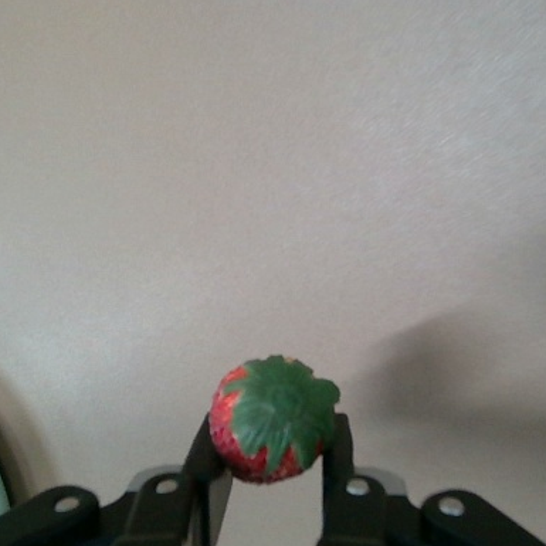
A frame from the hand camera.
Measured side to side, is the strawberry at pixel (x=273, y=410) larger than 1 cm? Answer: yep
